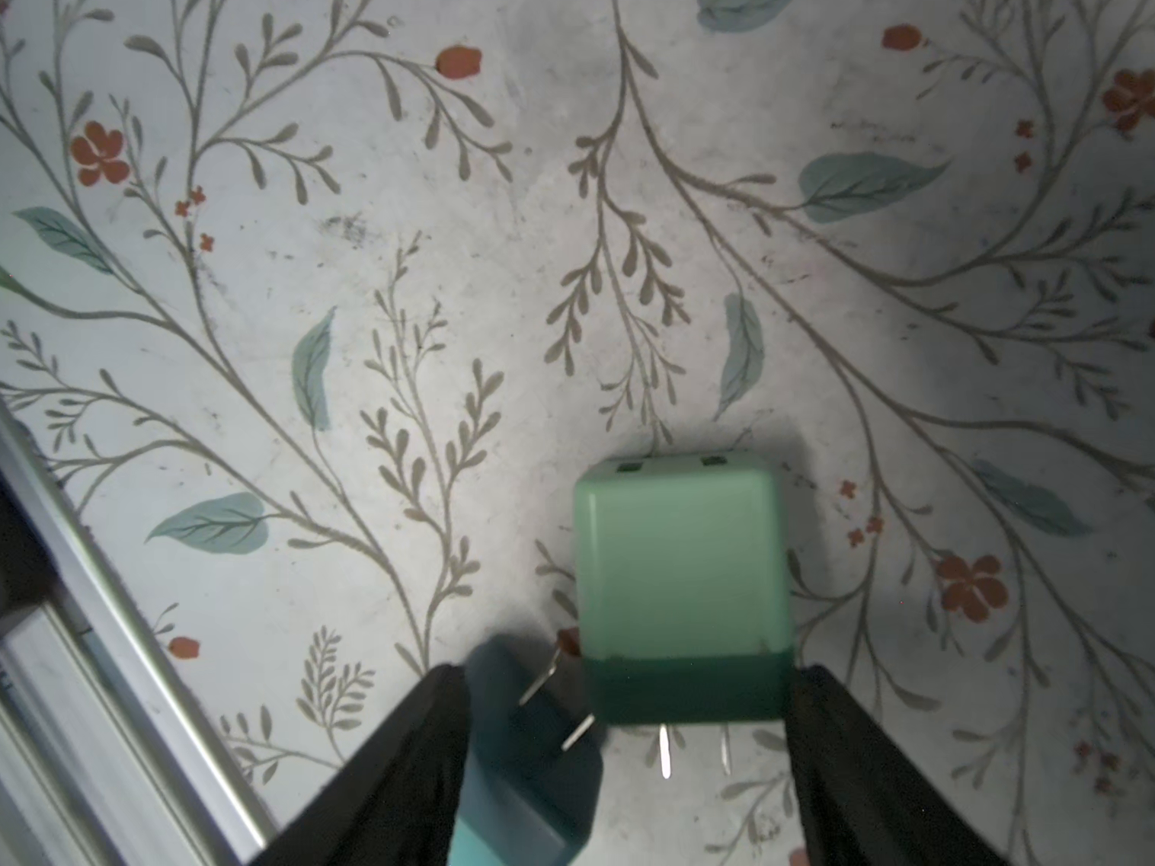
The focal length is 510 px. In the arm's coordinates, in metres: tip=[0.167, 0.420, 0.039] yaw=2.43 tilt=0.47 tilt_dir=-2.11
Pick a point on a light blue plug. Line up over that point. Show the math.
Light blue plug: pixel (525, 750)
Where the gripper would land: (639, 688)
Gap right in the picture ≈ -0.024 m
Gap up in the picture ≈ -0.017 m
Picture right, in the arm's axes = (cos(yaw), sin(yaw)) = (cos(2.43), sin(2.43)) = (-0.757, 0.653)
Picture up, in the arm's axes = (-sin(yaw), cos(yaw)) = (-0.653, -0.757)
Move = gap right × picture right + gap up × picture up = -0.024 × (-0.757, 0.653) + (-0.017) × (-0.653, -0.757) = (0.029, -0.003) m
Goal = tip + move = (0.167, 0.420) + (0.029, -0.003) = (0.196, 0.417) m
Distance to move = √(0.029² + (-0.003)²) = 0.029 m
Lined up to begin with (within 0.02 m)? 0.029 ≥ 0.02, so no
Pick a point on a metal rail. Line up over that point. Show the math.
Metal rail: pixel (105, 664)
Where the gripper would land: (639, 688)
Gap right in the picture ≈ -0.144 m
Gap up in the picture ≈ -0.016 m, ignoring height (the point only appears above the landing spot because of the viewpoint)
Picture right, in the arm's axes = (cos(yaw), sin(yaw)) = (cos(2.43), sin(2.43)) = (-0.757, 0.653)
Picture up, in the arm's axes = (-sin(yaw), cos(yaw)) = (-0.653, -0.757)
Move = gap right × picture right + gap up × picture up = -0.144 × (-0.757, 0.653) + (-0.016) × (-0.653, -0.757) = (0.119, -0.082) m
Goal = tip + move = (0.167, 0.420) + (0.119, -0.082) = (0.286, 0.338) m
Distance to move = √(0.119² + (-0.082)²) = 0.145 m
Lined up to begin with (within 0.02 m)? 0.145 ≥ 0.02, so no
